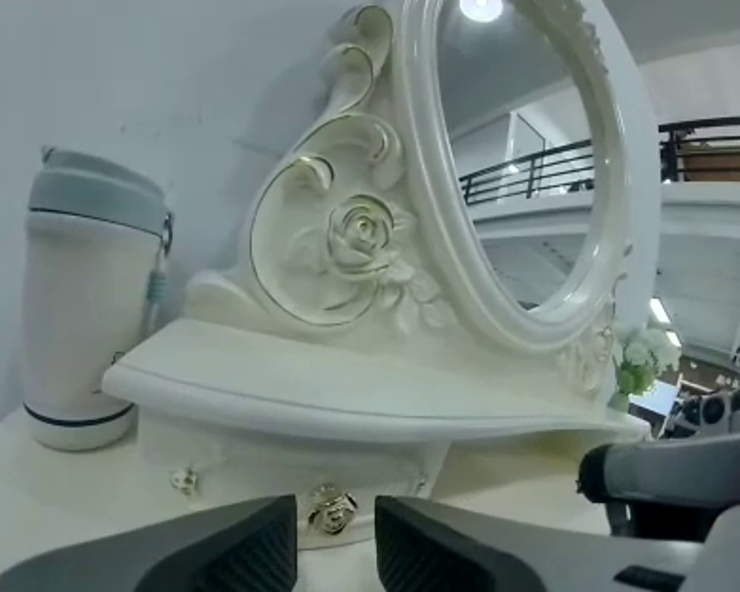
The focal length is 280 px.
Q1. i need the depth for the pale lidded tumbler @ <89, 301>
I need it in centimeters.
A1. 11.8

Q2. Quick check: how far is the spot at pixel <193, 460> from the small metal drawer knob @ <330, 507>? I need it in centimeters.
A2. 6.8

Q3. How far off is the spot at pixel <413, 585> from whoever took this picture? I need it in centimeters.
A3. 6.1

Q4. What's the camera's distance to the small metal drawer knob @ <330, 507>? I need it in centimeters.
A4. 11.1

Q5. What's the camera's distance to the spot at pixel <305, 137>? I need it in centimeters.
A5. 22.1

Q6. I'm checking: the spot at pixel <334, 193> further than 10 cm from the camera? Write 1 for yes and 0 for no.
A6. 1

